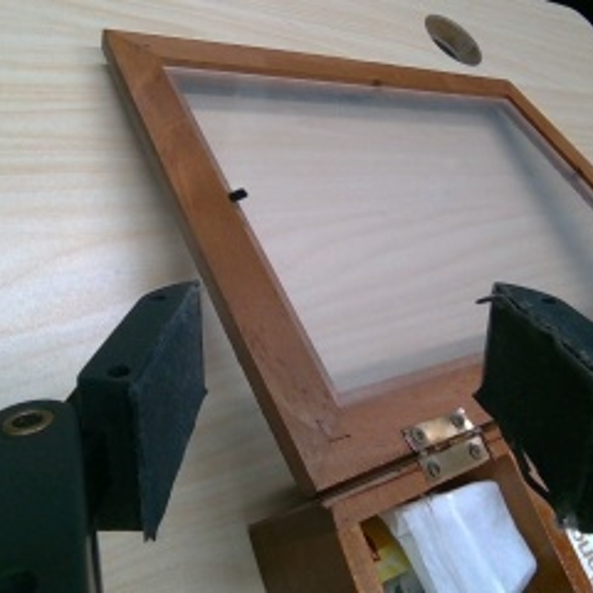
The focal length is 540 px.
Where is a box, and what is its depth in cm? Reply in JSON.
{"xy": [379, 186], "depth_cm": 25.3}
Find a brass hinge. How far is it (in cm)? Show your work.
Location: (445, 438)
Edges: (434, 418), (459, 472)
Size in the image = √((459 - 434)² + (472 - 418)²) = 60 px
Real size ≈ 1.5 cm
Distance = focal length × real size / size in the image = 540 × 1.5 / 60 = 13.5 cm
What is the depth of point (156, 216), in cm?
19.9
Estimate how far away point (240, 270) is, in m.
0.159
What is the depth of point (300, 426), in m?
0.134
